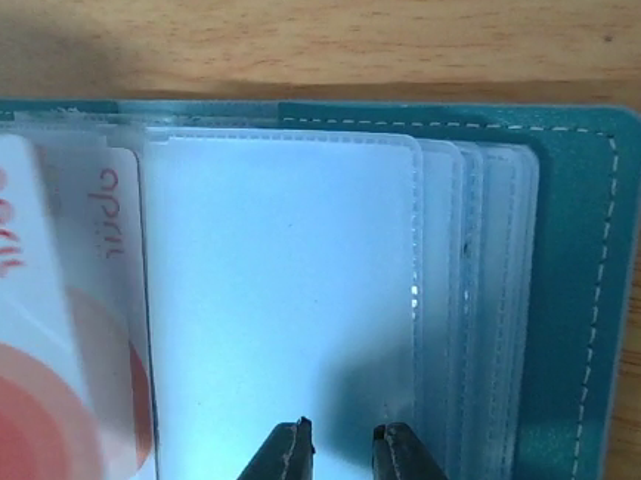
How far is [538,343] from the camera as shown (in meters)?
0.082

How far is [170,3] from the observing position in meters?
0.116

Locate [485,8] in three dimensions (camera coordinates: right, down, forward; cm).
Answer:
(2.4, -3.4, 8.5)

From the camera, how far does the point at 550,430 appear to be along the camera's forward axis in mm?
85

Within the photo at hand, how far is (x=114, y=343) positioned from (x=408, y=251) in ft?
0.253

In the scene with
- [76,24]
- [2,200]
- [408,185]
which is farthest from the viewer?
[76,24]

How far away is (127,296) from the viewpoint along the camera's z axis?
0.124m

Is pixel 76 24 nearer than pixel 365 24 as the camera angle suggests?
No

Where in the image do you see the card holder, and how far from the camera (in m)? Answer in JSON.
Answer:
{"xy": [564, 327], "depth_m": 0.081}

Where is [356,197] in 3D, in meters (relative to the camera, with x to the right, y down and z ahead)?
(0.005, -0.006, 0.085)

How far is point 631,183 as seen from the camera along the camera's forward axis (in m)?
0.076

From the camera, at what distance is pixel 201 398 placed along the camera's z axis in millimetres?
111

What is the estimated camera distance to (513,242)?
8.0cm

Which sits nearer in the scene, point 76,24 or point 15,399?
point 15,399

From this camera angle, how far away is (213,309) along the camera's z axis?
104 millimetres

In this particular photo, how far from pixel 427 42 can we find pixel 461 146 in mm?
21

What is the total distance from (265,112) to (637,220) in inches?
2.55

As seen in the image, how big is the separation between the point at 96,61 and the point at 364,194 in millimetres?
79
